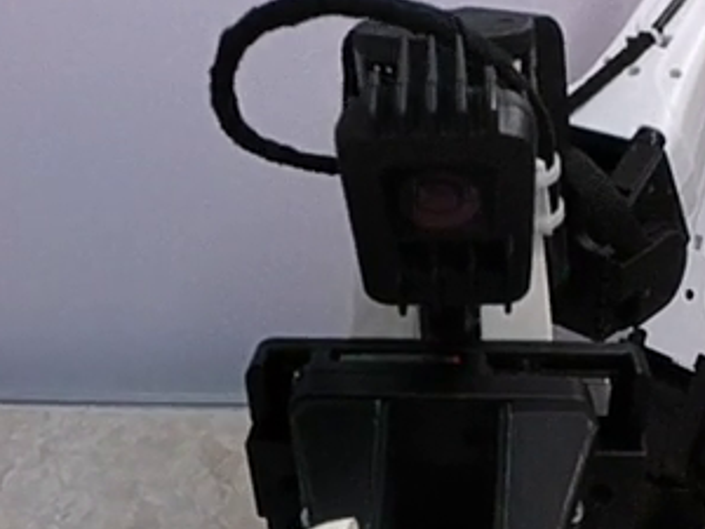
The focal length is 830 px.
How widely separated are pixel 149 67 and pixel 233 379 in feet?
1.02

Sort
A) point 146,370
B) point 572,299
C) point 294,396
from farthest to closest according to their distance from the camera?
1. point 146,370
2. point 572,299
3. point 294,396

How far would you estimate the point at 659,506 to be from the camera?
479 millimetres

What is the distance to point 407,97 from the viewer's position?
141 millimetres

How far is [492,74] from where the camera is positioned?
0.14 metres

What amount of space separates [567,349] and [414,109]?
0.278 feet

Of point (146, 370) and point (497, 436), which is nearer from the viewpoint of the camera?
point (497, 436)

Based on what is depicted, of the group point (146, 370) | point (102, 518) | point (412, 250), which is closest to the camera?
point (412, 250)

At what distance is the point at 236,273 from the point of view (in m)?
0.74

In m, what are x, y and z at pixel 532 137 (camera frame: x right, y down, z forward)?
(0.031, -0.022, 0.143)

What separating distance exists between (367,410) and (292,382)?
0.02 meters

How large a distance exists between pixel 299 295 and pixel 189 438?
0.16 metres

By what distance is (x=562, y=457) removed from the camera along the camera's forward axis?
166 millimetres

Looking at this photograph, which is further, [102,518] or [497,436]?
[102,518]

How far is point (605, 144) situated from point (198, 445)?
45.9cm

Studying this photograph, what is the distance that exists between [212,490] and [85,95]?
0.34m

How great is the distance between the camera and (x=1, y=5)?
2.090ft

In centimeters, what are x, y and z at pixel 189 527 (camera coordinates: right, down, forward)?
(-11.9, 19.3, 58.1)

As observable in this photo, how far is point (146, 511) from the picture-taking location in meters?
0.60

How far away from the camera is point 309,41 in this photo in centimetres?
63.9

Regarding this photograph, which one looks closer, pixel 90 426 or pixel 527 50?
pixel 527 50

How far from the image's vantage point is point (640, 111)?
32.2 centimetres

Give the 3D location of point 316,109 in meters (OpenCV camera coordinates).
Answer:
(-0.028, -0.125, 0.663)
